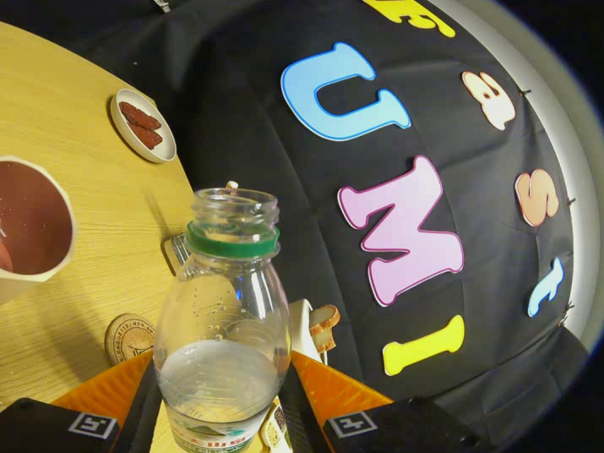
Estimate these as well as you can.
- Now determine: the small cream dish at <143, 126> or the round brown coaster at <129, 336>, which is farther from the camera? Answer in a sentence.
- In this photo, of the small cream dish at <143, 126> and the round brown coaster at <129, 336>, the more distant one is the small cream dish.
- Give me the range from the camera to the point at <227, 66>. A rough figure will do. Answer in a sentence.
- The distance from the camera to the point at <227, 66> is 26 inches.
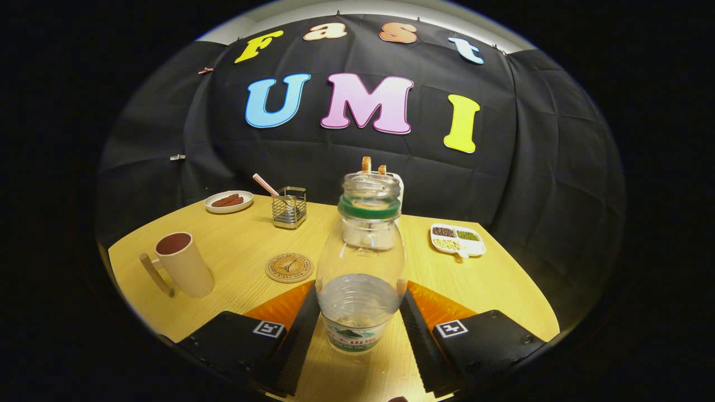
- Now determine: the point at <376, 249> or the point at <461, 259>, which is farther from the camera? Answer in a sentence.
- In this photo, of the point at <376, 249> and the point at <461, 259>, the more distant one is the point at <461, 259>.
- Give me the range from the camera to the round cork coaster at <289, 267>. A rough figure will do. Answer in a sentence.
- The distance from the camera to the round cork coaster at <289, 267> is 11 inches.
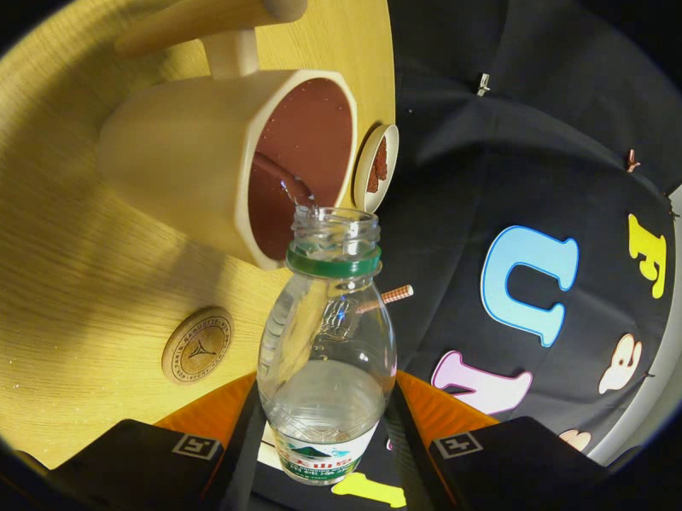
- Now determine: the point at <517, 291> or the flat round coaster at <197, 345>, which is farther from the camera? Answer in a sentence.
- In this photo, of the point at <517, 291> and the flat round coaster at <197, 345>, the more distant one is the point at <517, 291>.
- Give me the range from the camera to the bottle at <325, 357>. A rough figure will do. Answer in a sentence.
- The distance from the camera to the bottle at <325, 357> is 4 inches.
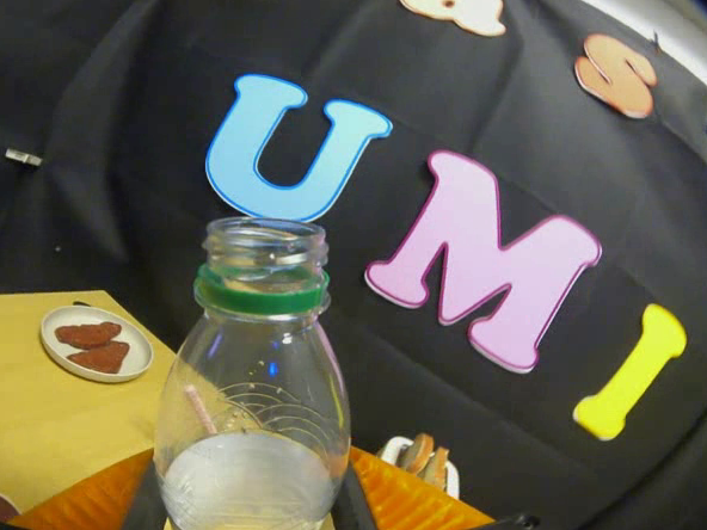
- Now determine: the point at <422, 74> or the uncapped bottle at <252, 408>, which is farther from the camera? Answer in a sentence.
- In this photo, of the point at <422, 74> and the uncapped bottle at <252, 408>, the more distant one is the point at <422, 74>.
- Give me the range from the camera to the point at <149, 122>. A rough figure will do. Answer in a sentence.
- The distance from the camera to the point at <149, 122> is 30 inches.
